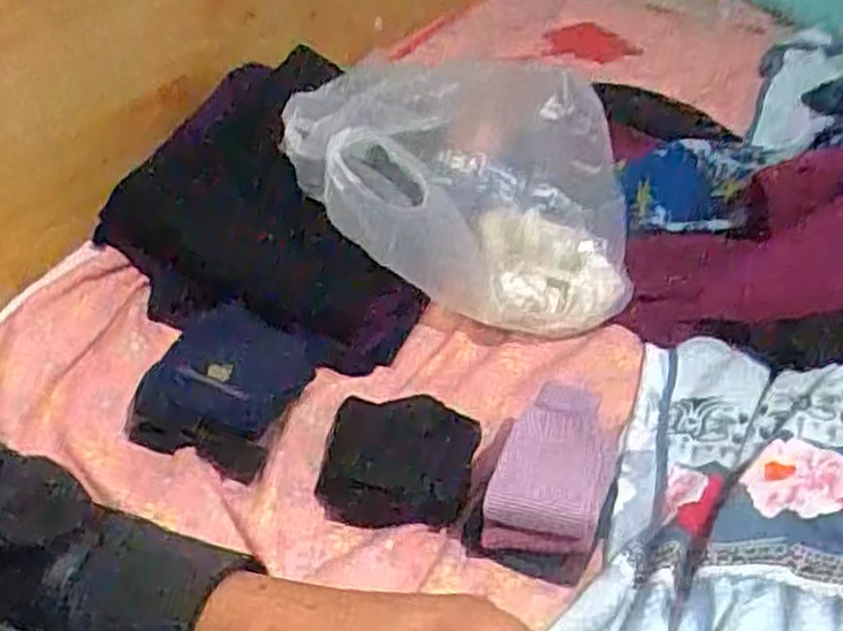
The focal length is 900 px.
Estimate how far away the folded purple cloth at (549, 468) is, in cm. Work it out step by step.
Edge pixels: (582, 387), (530, 551)
True size ≈ 12.7 cm
Size in pixels = sqrt((582 - 530)^2 + (551 - 387)^2) = 172 px
Depth = focal length * true size / size in pixels = 900 * 12.7 / 172 = 66.5 cm
